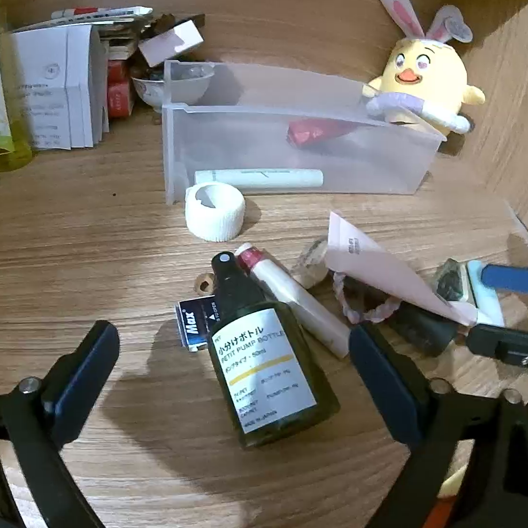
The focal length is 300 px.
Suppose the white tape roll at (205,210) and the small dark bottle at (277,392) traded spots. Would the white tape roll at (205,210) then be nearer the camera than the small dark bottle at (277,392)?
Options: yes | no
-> yes
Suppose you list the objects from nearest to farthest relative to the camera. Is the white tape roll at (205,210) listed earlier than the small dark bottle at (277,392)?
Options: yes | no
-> no
